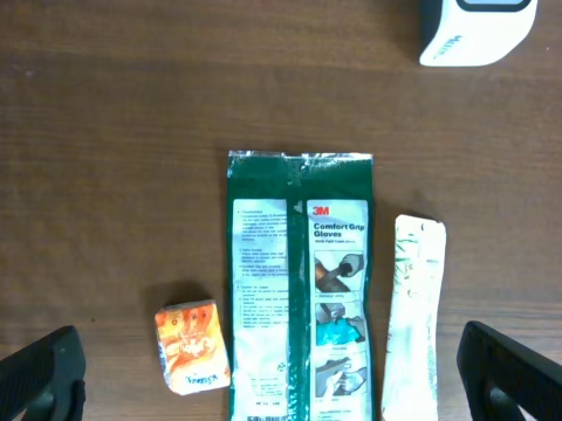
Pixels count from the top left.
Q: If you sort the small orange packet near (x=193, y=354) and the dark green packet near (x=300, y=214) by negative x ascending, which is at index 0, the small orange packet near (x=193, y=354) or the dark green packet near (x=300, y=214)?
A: the dark green packet
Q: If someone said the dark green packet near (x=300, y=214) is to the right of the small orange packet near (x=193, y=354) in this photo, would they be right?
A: yes
